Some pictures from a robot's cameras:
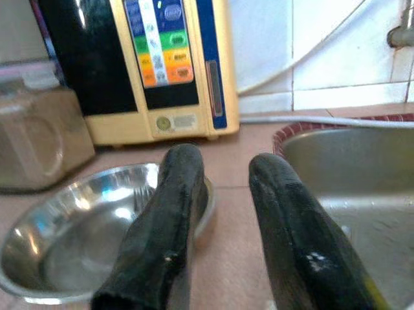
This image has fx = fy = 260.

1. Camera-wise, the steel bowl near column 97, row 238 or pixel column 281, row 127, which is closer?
It's the steel bowl near column 97, row 238.
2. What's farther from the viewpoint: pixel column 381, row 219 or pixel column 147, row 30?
Pixel column 381, row 219 is more distant.
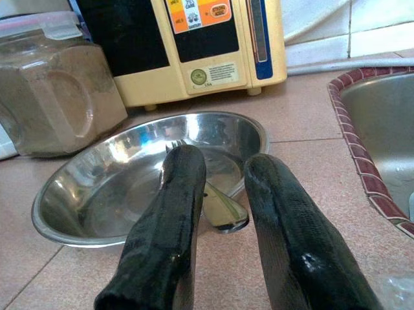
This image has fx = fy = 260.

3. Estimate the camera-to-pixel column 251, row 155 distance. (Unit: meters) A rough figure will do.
Roughly 0.19 m from the viewpoint.
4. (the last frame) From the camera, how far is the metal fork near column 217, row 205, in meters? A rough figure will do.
Somewhere near 0.13 m.
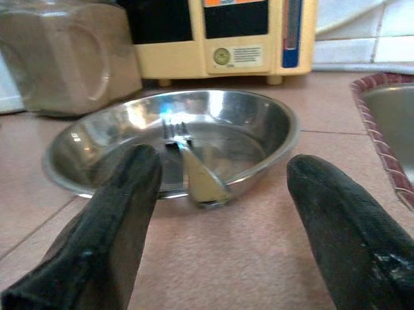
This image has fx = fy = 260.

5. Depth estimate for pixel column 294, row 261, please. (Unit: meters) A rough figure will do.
0.11 m or so.
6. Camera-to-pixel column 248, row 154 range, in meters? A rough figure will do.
Maybe 0.19 m.
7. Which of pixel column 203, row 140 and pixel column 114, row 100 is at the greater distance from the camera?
The farther one is pixel column 114, row 100.
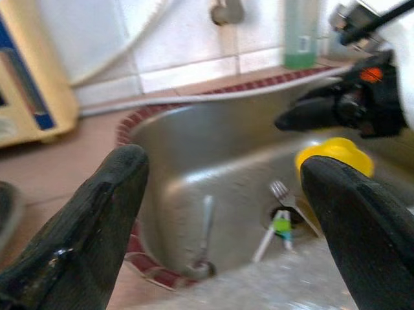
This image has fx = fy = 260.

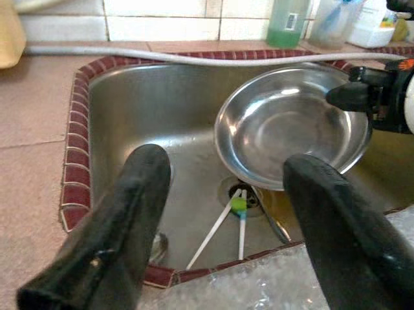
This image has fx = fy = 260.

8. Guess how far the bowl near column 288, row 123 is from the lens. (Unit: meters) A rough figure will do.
Around 0.34 m.
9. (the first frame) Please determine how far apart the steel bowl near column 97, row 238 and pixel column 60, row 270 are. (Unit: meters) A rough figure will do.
It's about 0.04 m.
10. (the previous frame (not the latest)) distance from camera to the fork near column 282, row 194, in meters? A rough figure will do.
The fork near column 282, row 194 sits about 0.43 m away.
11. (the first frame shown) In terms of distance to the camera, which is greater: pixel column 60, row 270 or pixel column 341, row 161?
Pixel column 341, row 161 is the more distant one.
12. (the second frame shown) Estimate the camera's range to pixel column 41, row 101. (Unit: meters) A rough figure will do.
It's about 0.26 m away.
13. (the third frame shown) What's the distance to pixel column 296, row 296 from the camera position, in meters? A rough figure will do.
0.10 m.
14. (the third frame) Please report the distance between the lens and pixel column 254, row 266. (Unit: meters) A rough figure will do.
It's roughly 0.11 m from the lens.
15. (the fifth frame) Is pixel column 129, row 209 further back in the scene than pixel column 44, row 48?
No.
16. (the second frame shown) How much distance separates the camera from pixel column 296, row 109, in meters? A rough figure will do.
Pixel column 296, row 109 sits about 0.29 m away.
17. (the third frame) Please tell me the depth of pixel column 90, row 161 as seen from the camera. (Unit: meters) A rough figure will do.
Close to 0.19 m.
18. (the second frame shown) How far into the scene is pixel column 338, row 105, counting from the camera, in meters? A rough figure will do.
Close to 0.27 m.
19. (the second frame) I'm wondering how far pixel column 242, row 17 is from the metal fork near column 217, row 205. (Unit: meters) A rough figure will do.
Best guess: 0.23 m.
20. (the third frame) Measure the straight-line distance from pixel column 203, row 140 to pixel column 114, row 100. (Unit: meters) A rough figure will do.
Close to 0.15 m.
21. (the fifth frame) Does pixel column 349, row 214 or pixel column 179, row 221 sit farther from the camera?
Pixel column 179, row 221 is the more distant one.
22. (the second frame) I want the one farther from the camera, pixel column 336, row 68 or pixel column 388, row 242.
Pixel column 336, row 68 is deeper.
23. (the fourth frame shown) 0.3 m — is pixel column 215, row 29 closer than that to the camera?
No.
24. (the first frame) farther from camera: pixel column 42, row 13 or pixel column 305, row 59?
That's pixel column 305, row 59.
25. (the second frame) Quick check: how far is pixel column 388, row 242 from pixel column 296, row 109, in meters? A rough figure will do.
roughly 0.19 m
